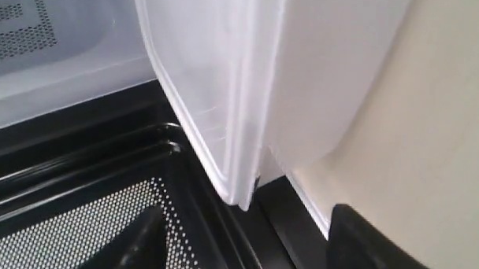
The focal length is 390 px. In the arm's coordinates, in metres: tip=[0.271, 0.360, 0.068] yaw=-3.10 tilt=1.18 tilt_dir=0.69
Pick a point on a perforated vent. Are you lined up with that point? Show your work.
Perforated vent: pixel (38, 255)
Going straight down, the gripper lands at: (437, 141)
Gap right in the image ≈ -0.071 m
Gap up in the image ≈ -0.098 m
Image right, in the arm's axes = (cos(yaw), sin(yaw)) = (cos(-3.10), sin(-3.10)) = (-0.999, -0.042)
Image up, in the arm's axes = (-sin(yaw), cos(yaw)) = (0.042, -0.999)
Move = gap right × image right + gap up × image up = -0.071 × (-0.999, -0.042) + (-0.098) × (0.042, -0.999) = (0.067, 0.101) m
New position = tip + move = (0.271, 0.360) + (0.067, 0.101) = (0.338, 0.461) m
Distance to move = √(0.067² + 0.101²) = 0.121 m
Lined up (within 0.02 m)? 0.121 ≥ 0.02, so no
